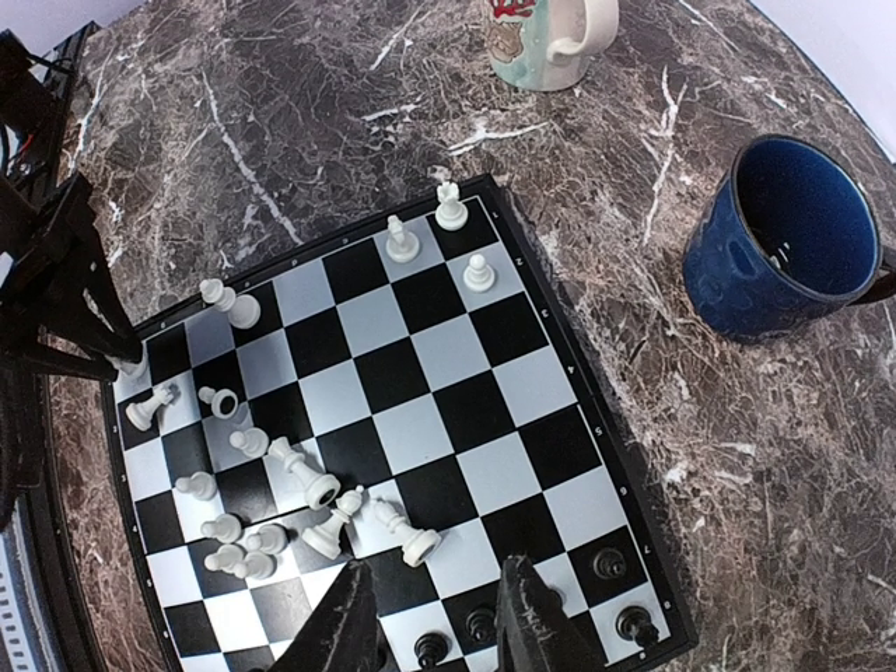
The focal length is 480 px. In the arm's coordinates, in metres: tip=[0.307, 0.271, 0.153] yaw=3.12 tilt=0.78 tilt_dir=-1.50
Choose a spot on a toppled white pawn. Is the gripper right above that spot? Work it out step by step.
Toppled white pawn: pixel (417, 542)
Where the gripper would land: (463, 534)
Error right in the image ≈ -0.020 m
Error up in the image ≈ -0.002 m
Image right, in the arm's axes = (cos(yaw), sin(yaw)) = (cos(3.12), sin(3.12)) = (-1.000, 0.022)
Image up, in the arm's axes = (-sin(yaw), cos(yaw)) = (-0.022, -1.000)
Move = error right × image right + error up × image up = -0.020 × (-1.000, 0.022) + (-0.002) × (-0.022, -1.000) = (0.020, 0.002) m
New position = tip + move = (0.307, 0.271) + (0.020, 0.002) = (0.327, 0.273) m
Length of the move = √(0.020² + 0.002²) = 0.02010 m
Lined up (within 0.02 m)? 0.02010 ≥ 0.02, so no
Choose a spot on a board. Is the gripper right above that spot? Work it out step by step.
Board: pixel (445, 398)
Where the gripper would land: (463, 534)
Error right in the image ≈ -0.008 m
Error up in the image ≈ 0.066 m
Image right, in the arm's axes = (cos(yaw), sin(yaw)) = (cos(3.12), sin(3.12)) = (-1.000, 0.022)
Image up, in the arm's axes = (-sin(yaw), cos(yaw)) = (-0.022, -1.000)
Move = error right × image right + error up × image up = -0.008 × (-1.000, 0.022) + 0.066 × (-0.022, -1.000) = (0.007, -0.066) m
New position = tip + move = (0.307, 0.271) + (0.007, -0.066) = (0.314, 0.205) m
Length of the move = √(0.007² + (-0.066)²) = 0.066 m
Lined up (within 0.02 m)? 0.066 ≥ 0.02, so no
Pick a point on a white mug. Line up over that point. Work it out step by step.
White mug: pixel (539, 41)
Where the gripper would land: (463, 534)
Error right in the image ≈ 0.057 m
Error up in the image ≈ 0.276 m
Image right, in the arm's axes = (cos(yaw), sin(yaw)) = (cos(3.12), sin(3.12)) = (-1.000, 0.022)
Image up, in the arm's axes = (-sin(yaw), cos(yaw)) = (-0.022, -1.000)
Move = error right × image right + error up × image up = 0.057 × (-1.000, 0.022) + 0.276 × (-0.022, -1.000) = (-0.063, -0.275) m
New position = tip + move = (0.307, 0.271) + (-0.063, -0.275) = (0.244, -0.004) m
Length of the move = √((-0.063)² + (-0.275)²) = 0.282 m
Lined up before the move (within 0.02 m)? 0.282 ≥ 0.02, so no
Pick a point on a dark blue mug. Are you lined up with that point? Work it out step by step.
Dark blue mug: pixel (786, 251)
Where the gripper would land: (463, 534)
Error right in the image ≈ 0.192 m
Error up in the image ≈ 0.137 m
Image right, in the arm's axes = (cos(yaw), sin(yaw)) = (cos(3.12), sin(3.12)) = (-1.000, 0.022)
Image up, in the arm's axes = (-sin(yaw), cos(yaw)) = (-0.022, -1.000)
Move = error right × image right + error up × image up = 0.192 × (-1.000, 0.022) + 0.137 × (-0.022, -1.000) = (-0.195, -0.133) m
New position = tip + move = (0.307, 0.271) + (-0.195, -0.133) = (0.112, 0.138) m
Length of the move = √((-0.195)² + (-0.133)²) = 0.236 m
Lined up (within 0.02 m)? 0.236 ≥ 0.02, so no
